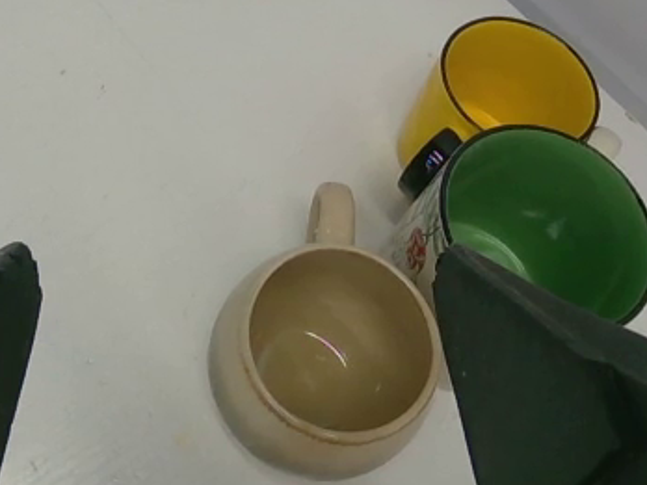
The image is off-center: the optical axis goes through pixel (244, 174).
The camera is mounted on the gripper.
Q: In the camera's frame, with x forward, y right, z up, what is the (x, y, z) position of the handle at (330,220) in mm?
A: (344, 40, -22)
